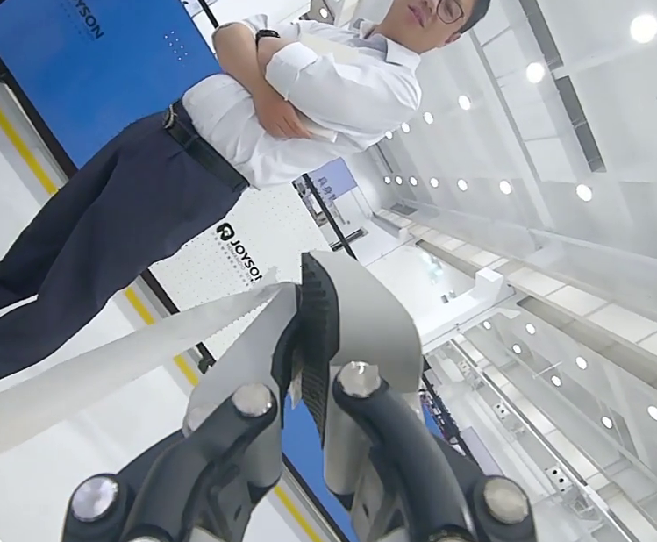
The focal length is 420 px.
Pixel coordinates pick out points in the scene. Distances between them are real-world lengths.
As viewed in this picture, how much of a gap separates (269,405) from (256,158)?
84.2 cm

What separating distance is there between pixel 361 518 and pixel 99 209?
95.7cm

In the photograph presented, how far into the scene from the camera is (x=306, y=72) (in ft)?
2.49

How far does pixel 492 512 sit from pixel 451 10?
0.97 meters

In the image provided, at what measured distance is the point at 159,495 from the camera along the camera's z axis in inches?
2.52

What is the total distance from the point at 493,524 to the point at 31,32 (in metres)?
2.31

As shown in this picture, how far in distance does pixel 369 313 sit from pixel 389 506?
1.55 inches

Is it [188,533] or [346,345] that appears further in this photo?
[346,345]

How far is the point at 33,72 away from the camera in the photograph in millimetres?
1731

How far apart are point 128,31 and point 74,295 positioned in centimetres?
131.0

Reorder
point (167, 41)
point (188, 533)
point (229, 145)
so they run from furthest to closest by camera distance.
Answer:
point (167, 41) > point (229, 145) > point (188, 533)

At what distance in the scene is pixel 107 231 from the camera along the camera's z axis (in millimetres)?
892

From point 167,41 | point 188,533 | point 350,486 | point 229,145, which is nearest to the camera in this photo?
point 188,533

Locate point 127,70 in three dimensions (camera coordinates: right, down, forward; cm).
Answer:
(-86.5, -83.7, 173.8)

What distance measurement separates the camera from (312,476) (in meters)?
2.69

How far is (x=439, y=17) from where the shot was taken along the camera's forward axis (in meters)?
0.84

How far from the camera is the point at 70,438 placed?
1.35 m

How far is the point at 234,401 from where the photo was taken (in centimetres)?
8.0

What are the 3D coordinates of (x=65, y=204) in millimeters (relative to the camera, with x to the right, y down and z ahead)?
(-639, -149, 991)

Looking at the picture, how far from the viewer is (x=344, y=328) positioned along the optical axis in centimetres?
9.6

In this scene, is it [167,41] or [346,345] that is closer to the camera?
[346,345]

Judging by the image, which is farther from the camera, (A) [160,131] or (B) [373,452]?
(A) [160,131]

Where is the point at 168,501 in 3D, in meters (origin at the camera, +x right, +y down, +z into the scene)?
(-0.024, 0.035, 0.063)
